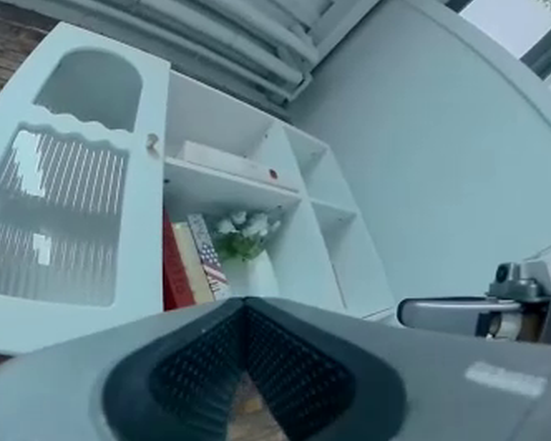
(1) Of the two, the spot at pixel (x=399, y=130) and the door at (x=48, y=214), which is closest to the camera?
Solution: The door at (x=48, y=214).
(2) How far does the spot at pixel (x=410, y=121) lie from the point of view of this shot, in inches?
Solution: 41.9 in.
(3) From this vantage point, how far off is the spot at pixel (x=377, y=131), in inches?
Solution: 46.7 in.
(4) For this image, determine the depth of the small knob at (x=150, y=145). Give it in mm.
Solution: 381 mm.
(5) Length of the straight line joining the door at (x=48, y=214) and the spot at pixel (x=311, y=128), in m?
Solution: 1.491 m.
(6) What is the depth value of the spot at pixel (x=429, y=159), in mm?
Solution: 997 mm.
